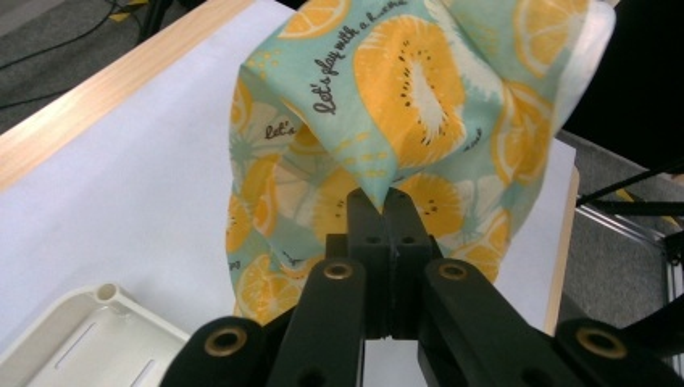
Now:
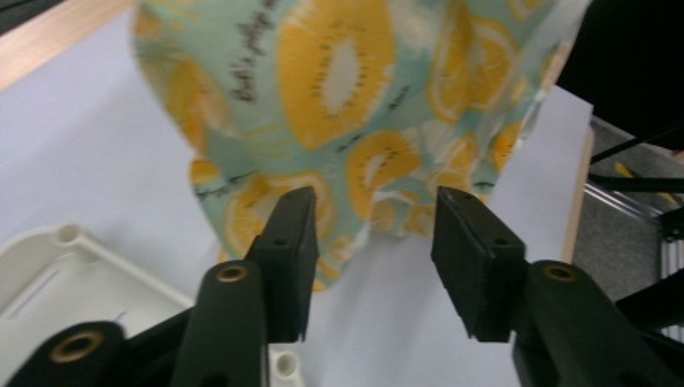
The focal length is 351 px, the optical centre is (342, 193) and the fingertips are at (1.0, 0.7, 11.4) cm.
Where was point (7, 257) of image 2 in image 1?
[53, 315]
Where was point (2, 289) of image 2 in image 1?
[49, 342]
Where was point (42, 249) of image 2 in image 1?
[82, 304]
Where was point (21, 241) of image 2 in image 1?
[67, 300]
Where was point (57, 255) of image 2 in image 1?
[94, 309]
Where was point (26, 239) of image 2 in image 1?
[70, 298]
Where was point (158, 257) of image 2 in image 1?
[180, 308]
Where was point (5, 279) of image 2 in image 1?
[52, 333]
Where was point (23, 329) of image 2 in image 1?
[65, 377]
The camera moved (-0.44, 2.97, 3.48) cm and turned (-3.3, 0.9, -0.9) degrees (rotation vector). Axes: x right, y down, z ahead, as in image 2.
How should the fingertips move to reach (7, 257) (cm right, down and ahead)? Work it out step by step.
In image 1: (53, 315)
Lens distortion: small
Without the rotation = (53, 315) rotated by (3.3, -0.9, 0.9) degrees = (47, 290)
Shift in x = 47 − 7 = 40 px
Pixels from centre = 47 − 342 = -295 px
Depth = (focal length × move right − pixels from centre × move ahead) ÷ shift = (351 × (-0.44) − (-295) × 3.48) ÷ 40 = (-154.44 − (-1026.6)) ÷ 40 = 872.16 ÷ 40 = 21.8 cm
Right of the camera ≈ -21.0 cm
Down from the camera ≈ 4.0 cm
Offset = (right, down, depth) − fingertips = (-21.0, 4.0, 21.8) − (1.0, 0.7, 11.4) = (-22.0, 3.3, 10.4) cm
Is that point where the fingertips would close? no
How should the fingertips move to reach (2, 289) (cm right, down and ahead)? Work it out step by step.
In image 1: (49, 342)
Lens distortion: small
Without the rotation = (49, 342) rotated by (3.3, -0.9, 0.9) degrees = (44, 316)
Shift in x = 44 − 2 = 42 px
Pixels from centre = 44 − 342 = -298 px
Depth = (focal length × move right − pixels from centre × move ahead) ÷ shift = (351 × (-0.44) − (-298) × 3.48) ÷ 42 = (-154.44 − (-1037.04)) ÷ 42 = 882.6 ÷ 42 = 21.0 cm
Right of the camera ≈ -20.5 cm
Down from the camera ≈ 5.8 cm
Offset = (right, down, depth) − fingertips = (-20.5, 5.8, 21.0) − (1.0, 0.7, 11.4) = (-21.5, 5.1, 9.6) cm
Is that point where the fingertips would close? no
